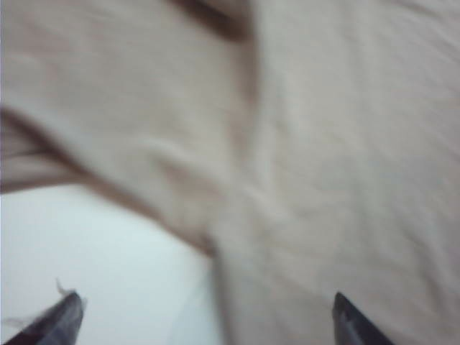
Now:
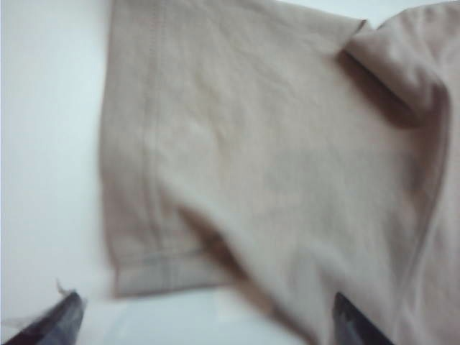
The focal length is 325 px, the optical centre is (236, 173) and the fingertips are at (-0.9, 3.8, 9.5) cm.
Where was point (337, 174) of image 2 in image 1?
[179, 91]
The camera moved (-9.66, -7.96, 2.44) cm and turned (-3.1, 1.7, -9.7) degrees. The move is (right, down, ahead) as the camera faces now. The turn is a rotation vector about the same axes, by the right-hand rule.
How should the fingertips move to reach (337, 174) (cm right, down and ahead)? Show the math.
Match in image 1: (179, 91)
Lens distortion: small
Corrected for the turn = (179, 91) rotated by (3.1, -1.7, 9.7) degrees = (185, 62)
Disparity in x = 185 - 337 = -152 px
Pixels from centre = 185 - 236 = -51 px
Depth = (focal length · move right - pixels from centre · move ahead) / disparity = (325 · (-9.66) - (-51) · 2.44) / (-152) = (-3139.5 - (-124.44)) / (-152) = -3015.06 / (-152) = 19.8 cm
Right of the camera = (x - centre x) · depth / focal length = (337 - 236) · 19.8 / 325 = 6.2 cm
Down from the camera = (y - centre y) · depth / focal length = (174 - 173) · 19.8 / 325 = 0.1 cm
Offset = (right, down, depth) - fingertips = (6.2, 0.1, 19.8) - (-0.9, 3.8, 9.5) = (7.1, -3.7, 10.3) cm
Between the fingers? no
